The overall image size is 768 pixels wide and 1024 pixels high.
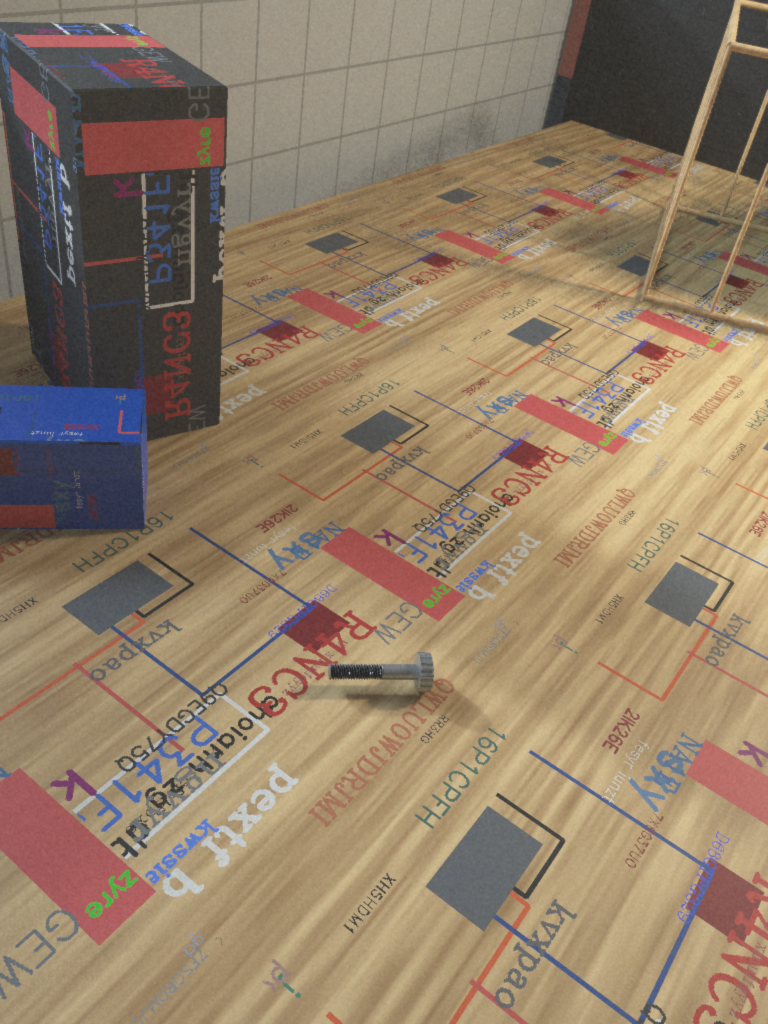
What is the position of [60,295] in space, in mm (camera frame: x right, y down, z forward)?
(-145, -97, 397)

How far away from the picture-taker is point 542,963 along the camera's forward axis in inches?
10.13

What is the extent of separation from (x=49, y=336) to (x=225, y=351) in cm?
10.2

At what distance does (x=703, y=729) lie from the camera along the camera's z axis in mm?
334

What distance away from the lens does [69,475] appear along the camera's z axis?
0.35 metres

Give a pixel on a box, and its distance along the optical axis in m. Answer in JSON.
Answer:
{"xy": [119, 213], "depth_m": 0.352}

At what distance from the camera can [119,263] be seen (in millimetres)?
365

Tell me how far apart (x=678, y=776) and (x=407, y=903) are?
0.11m

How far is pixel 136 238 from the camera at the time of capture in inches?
14.28

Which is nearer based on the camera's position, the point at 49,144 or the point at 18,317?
the point at 49,144

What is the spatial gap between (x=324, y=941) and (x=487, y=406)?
0.31 meters

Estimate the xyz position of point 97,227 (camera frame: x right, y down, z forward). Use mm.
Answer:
(-113, -112, 351)

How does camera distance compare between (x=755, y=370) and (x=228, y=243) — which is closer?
(x=755, y=370)

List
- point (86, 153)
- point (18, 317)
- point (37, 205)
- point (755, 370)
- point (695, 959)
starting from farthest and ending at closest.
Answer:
point (755, 370) → point (18, 317) → point (37, 205) → point (86, 153) → point (695, 959)

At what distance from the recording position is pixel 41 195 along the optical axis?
380 millimetres

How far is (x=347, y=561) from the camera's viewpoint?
380mm

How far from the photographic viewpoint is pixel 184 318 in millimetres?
398

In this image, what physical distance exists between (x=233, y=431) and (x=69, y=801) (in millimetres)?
213
